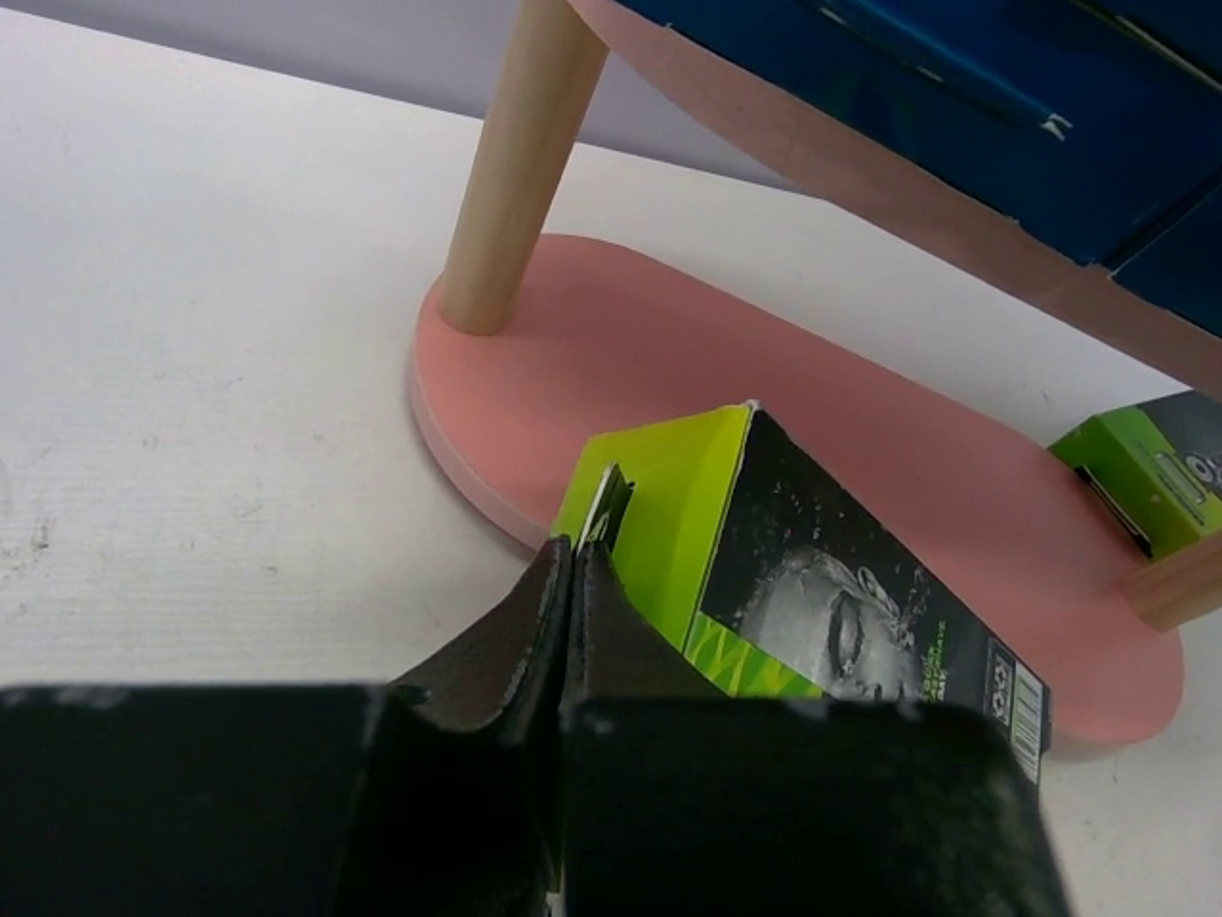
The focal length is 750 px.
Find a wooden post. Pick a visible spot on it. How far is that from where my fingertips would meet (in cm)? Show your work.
Where the fingertips would meet: at (581, 553), depth ≈ 14.9 cm
Wooden post: at (554, 58), depth ≈ 21.5 cm
Ahead = object depth - fingertip depth = 21.5 - 14.9 = 6.6 cm
Right of the fingertips ≈ -1.0 cm
Down from the fingertips ≈ -13.5 cm
Straight-line distance = sqrt(ahead^2 + right^2 + down^2) = sqrt(6.6^2 + (-1.0)^2 + (-13.5)^2) = 15.1 cm
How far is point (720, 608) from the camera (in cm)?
14.1
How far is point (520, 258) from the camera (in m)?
0.278
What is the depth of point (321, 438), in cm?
28.6
